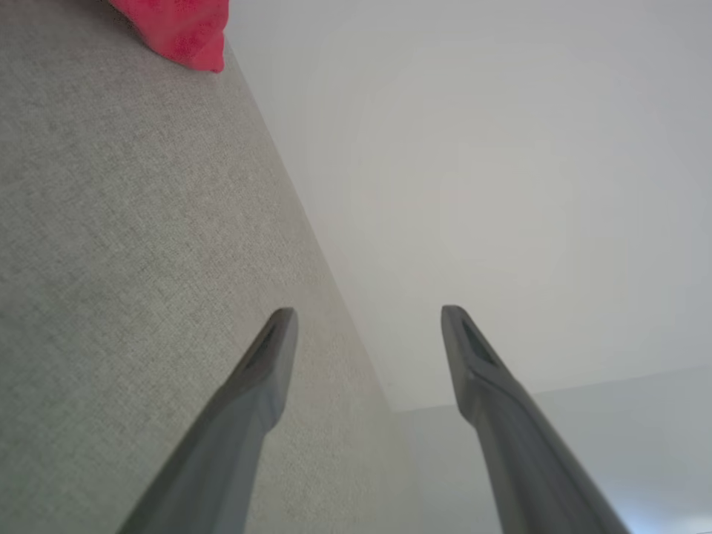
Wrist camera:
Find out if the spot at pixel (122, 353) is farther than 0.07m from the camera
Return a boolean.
True
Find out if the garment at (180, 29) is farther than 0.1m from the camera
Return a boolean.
True
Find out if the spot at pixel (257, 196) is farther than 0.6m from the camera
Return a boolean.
False
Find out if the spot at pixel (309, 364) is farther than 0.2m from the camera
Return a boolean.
True
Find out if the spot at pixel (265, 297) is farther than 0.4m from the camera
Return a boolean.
False
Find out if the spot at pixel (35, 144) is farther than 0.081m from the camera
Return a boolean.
True
